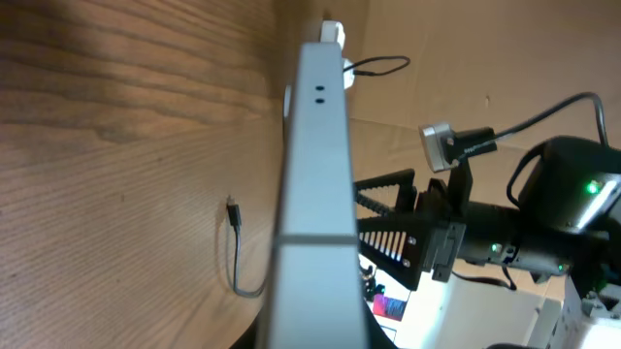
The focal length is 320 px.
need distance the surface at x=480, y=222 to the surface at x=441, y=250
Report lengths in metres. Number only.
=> 0.051
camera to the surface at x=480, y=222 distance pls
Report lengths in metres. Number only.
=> 0.275
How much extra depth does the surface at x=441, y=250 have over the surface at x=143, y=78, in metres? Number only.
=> 0.058
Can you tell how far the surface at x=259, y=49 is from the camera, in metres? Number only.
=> 0.335
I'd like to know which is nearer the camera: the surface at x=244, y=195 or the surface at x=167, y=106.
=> surface at x=167, y=106
